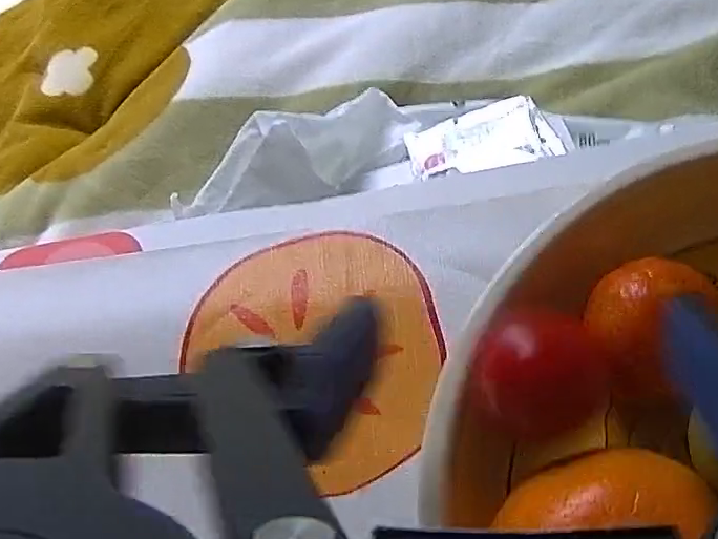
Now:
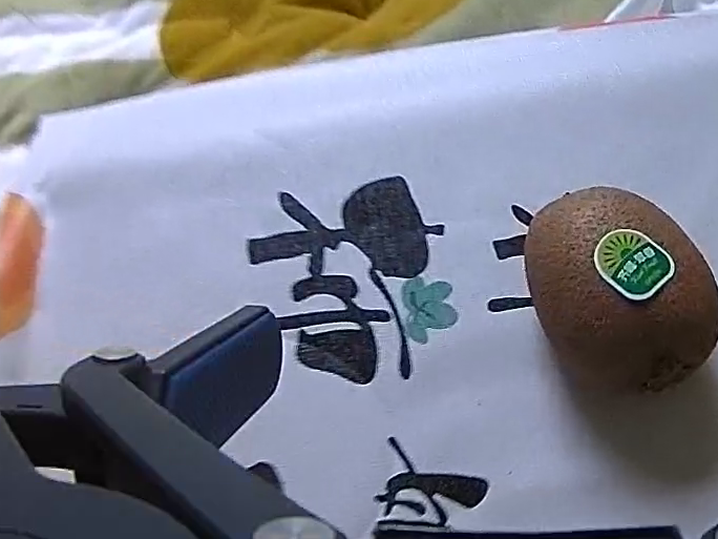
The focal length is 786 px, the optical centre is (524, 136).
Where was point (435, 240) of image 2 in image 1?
out of view
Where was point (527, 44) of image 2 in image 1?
out of view
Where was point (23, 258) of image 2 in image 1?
out of view
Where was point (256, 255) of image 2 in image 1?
out of view
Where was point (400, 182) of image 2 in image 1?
out of view
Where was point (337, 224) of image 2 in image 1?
out of view
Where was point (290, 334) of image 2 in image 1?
out of view
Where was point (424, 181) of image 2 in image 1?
out of view
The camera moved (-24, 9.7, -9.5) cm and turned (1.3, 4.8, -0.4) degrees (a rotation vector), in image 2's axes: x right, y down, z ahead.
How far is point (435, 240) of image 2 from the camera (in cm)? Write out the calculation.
Match in image 1: out of view, so can't triangulate
Estimated depth: about 24.3 cm
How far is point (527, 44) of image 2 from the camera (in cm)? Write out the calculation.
Match in image 1: out of view, so can't triangulate
Estimated depth: about 30.3 cm
